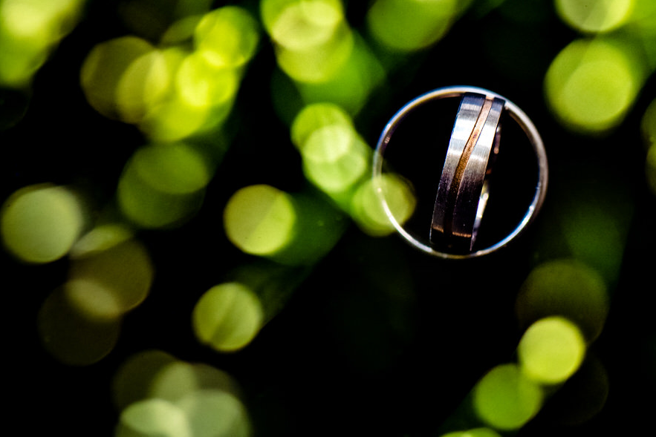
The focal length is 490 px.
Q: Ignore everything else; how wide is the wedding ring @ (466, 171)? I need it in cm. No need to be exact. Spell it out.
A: Two centimetres.
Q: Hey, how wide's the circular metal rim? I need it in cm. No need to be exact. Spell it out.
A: Two centimetres.
